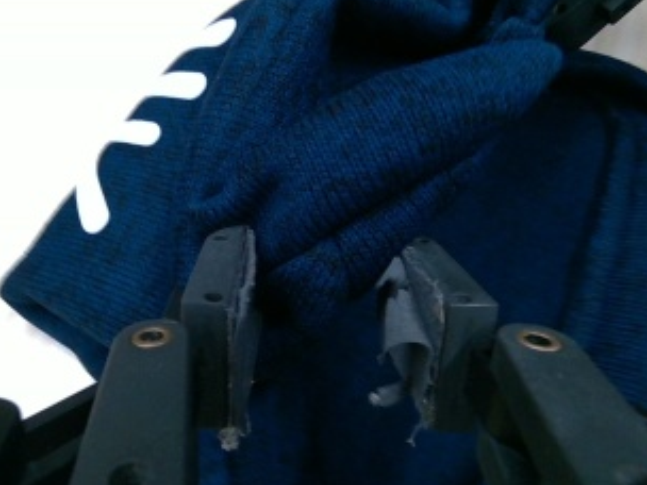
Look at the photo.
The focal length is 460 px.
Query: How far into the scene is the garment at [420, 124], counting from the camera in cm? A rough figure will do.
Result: Approx. 10 cm.
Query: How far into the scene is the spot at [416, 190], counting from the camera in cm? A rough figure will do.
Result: Approx. 11 cm.
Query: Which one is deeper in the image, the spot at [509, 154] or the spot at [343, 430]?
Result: The spot at [509, 154].
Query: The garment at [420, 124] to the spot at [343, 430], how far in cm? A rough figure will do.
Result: Approx. 9 cm.
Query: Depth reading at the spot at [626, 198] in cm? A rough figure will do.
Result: Approx. 19 cm.
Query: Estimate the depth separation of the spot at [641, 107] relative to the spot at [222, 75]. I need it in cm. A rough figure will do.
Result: Approx. 7 cm.
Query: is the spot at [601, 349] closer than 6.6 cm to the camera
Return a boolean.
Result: False
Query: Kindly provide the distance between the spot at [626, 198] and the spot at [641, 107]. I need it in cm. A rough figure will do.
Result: Approx. 5 cm.
